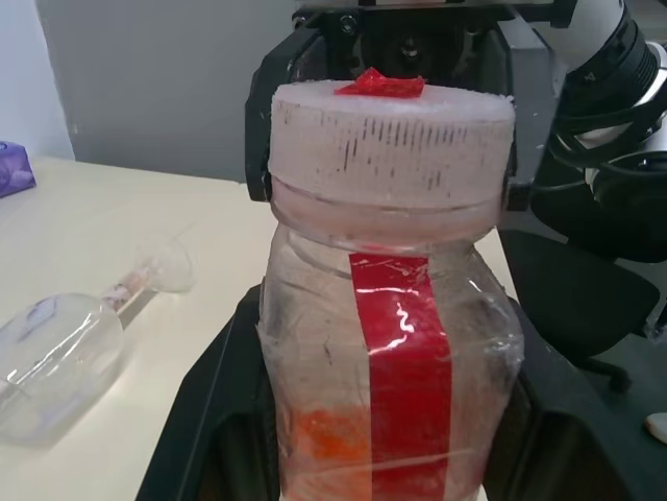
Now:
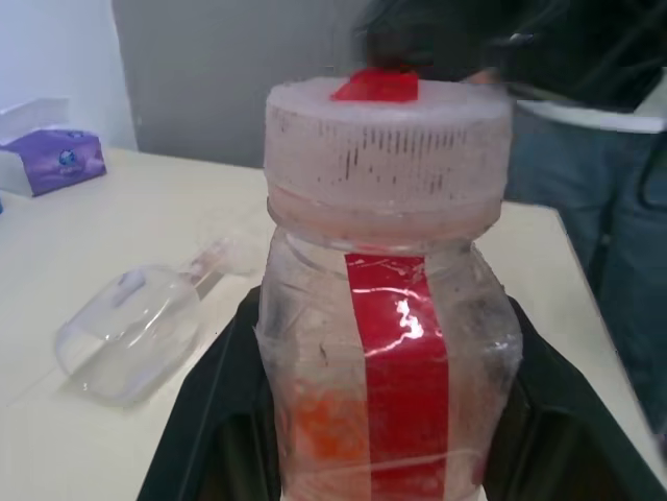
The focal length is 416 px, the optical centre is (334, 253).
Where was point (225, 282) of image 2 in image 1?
[157, 301]
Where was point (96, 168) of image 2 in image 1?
[23, 181]
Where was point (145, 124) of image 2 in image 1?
[81, 133]
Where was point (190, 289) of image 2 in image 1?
[112, 315]
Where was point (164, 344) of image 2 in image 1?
[84, 374]
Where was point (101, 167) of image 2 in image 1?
[30, 180]
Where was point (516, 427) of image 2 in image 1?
on the gripper
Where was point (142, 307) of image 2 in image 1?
[55, 338]
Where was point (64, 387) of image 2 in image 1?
out of view
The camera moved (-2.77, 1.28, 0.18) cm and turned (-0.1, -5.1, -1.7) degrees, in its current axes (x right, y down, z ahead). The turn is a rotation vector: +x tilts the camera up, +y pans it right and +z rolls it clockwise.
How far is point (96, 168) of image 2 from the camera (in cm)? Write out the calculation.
Match in image 1: (23, 181)
Lens distortion: small
Corrected for the turn = (23, 181) rotated by (0.1, 5.1, 1.7) degrees = (79, 176)
Parallax in x = 79 - 96 = -17 px
Pixels from centre = 79 - 334 = -255 px
Depth = (focal length · move right - pixels from centre · move ahead) / parallax = (416 · (-2.77) - (-255) · 0.18) / (-17) = (-1152.32 - (-45.9)) / (-17) = -1106.42 / (-17) = 65.1 cm
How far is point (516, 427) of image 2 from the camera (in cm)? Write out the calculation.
Match in image 1: it moves with the camera, so can't triangulate
Depth ≈ 6.1 cm
